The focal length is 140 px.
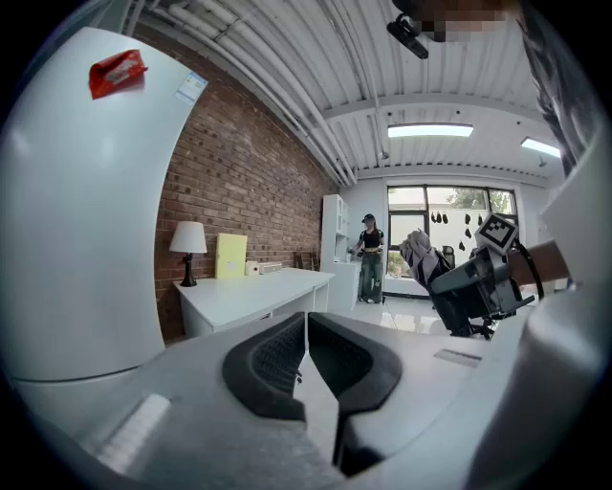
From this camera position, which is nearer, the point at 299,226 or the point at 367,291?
the point at 299,226

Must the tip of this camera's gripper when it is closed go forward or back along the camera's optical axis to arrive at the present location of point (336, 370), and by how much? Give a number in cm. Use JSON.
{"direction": "back", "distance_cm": 3.7}

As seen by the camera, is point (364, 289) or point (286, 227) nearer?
point (286, 227)

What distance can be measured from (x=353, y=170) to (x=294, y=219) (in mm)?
2290

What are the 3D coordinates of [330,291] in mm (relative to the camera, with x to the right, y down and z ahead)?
(407, 781, 2236)

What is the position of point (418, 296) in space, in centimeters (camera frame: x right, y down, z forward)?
(237.8, 111.8, 246.7)

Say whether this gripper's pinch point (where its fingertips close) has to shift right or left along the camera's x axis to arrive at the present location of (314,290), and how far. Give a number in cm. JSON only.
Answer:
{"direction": "right", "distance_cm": 6.4}

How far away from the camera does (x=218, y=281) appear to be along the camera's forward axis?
83.8 cm

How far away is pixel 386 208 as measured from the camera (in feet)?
9.779

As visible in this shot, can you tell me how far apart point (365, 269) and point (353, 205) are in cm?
161.3

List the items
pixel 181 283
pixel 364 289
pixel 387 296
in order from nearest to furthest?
pixel 181 283
pixel 364 289
pixel 387 296

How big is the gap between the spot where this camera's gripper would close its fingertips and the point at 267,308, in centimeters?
56.7

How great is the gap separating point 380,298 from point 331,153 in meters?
2.597

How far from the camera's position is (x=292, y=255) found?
177.8cm

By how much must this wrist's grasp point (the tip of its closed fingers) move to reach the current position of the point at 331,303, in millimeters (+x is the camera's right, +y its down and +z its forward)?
(416, 932, 2097)

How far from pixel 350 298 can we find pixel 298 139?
2.469 metres

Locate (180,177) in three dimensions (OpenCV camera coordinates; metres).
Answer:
(-0.769, -0.404, 0.675)

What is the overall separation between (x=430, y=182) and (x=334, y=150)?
2.497 metres

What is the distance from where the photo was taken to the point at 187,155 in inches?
27.06

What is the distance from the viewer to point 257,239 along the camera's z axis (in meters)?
1.288

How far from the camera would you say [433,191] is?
269.5cm

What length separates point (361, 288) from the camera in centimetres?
250.1

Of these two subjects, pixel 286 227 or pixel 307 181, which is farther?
pixel 307 181

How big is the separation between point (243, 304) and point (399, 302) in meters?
2.865

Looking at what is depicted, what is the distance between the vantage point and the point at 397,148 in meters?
2.184

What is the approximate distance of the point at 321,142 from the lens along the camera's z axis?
5.839 feet

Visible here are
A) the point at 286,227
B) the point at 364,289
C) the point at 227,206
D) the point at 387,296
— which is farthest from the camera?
the point at 387,296
